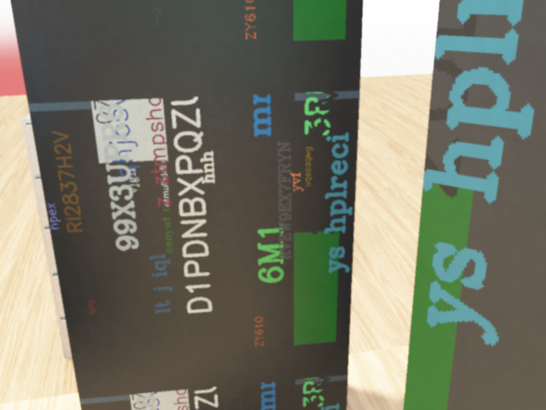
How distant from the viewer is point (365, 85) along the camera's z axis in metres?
4.384

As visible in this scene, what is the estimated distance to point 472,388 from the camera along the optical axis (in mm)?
116

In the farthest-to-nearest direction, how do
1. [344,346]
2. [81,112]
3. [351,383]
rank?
[351,383] → [344,346] → [81,112]

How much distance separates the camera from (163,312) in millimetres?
198

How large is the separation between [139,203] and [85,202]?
0.053ft

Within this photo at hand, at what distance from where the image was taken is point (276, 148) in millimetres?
181

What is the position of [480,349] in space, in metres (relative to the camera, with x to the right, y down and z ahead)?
(0.039, 0.027, 0.112)

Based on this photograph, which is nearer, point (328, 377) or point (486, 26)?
point (486, 26)

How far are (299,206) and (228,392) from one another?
7.5 centimetres

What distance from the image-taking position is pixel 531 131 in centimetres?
9.5

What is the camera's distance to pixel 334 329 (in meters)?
0.209

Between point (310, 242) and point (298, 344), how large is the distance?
0.040m

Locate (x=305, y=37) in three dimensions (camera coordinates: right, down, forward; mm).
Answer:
(9, -48, 170)

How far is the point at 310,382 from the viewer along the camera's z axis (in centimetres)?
21.7

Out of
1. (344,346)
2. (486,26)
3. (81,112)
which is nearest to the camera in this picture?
(486,26)

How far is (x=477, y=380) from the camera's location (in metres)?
0.115

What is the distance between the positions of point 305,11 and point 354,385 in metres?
0.164

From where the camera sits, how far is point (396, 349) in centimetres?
28.2

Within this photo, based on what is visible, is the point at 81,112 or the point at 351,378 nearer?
the point at 81,112

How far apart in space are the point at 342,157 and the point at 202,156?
43 millimetres

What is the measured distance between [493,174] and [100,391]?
161mm

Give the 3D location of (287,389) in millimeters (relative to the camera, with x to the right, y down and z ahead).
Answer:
(5, 67, 217)
